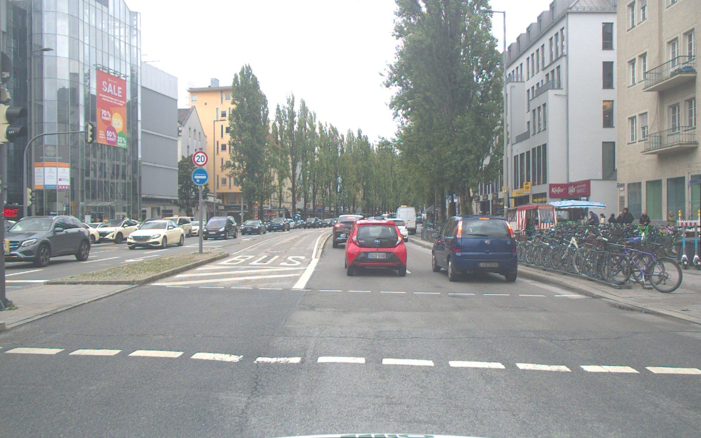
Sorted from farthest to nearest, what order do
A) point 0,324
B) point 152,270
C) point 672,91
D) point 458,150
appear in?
point 458,150 → point 672,91 → point 152,270 → point 0,324

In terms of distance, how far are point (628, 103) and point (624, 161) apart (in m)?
3.95

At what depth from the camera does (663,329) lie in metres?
8.35

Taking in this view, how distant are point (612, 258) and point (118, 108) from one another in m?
57.0

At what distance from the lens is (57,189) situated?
52417mm

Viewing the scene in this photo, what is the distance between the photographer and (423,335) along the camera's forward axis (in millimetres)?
7813

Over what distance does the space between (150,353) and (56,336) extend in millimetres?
1881

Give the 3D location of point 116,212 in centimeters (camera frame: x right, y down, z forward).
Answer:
(-2431, -24, 5970)

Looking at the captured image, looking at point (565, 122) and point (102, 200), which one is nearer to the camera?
point (565, 122)

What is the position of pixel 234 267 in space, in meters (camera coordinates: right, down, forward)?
(-3.74, 1.53, 18.15)

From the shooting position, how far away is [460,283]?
14306 millimetres

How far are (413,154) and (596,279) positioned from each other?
1531 inches

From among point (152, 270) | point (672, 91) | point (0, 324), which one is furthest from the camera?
point (672, 91)

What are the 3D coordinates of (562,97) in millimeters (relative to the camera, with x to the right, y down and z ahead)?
(18619, -10170, 53365)

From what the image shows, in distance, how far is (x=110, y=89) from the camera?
193 ft

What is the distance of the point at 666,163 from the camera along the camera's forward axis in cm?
3758

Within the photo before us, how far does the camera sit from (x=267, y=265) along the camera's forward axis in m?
19.2

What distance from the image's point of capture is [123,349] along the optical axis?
695cm

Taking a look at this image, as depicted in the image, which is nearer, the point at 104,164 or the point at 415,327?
the point at 415,327

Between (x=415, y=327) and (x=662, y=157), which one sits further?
(x=662, y=157)

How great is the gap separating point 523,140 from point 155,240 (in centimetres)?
4281

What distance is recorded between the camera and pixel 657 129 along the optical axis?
38748 millimetres

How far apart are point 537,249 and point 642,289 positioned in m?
5.01
